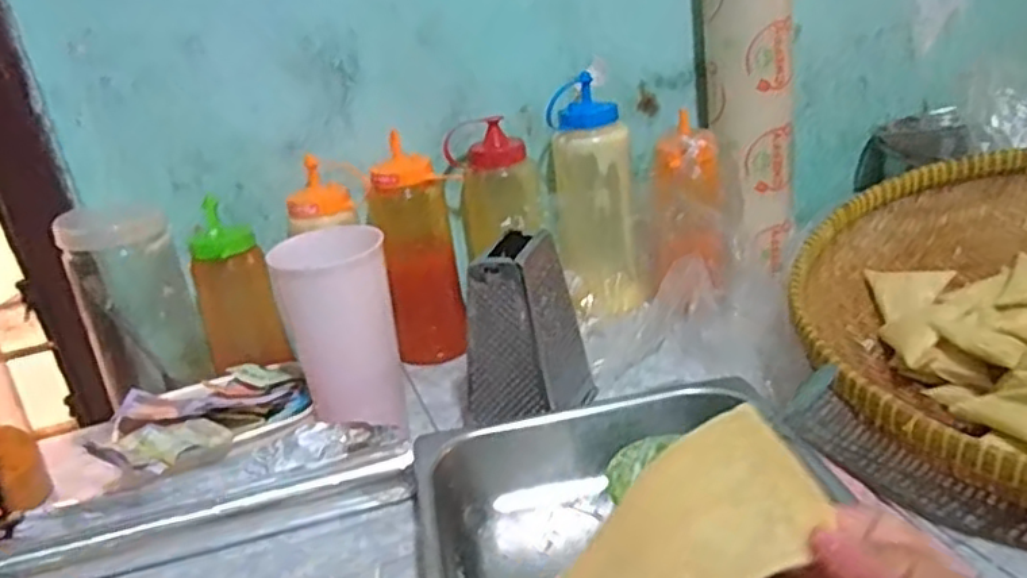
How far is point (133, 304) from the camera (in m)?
0.701
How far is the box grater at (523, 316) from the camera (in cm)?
69.0
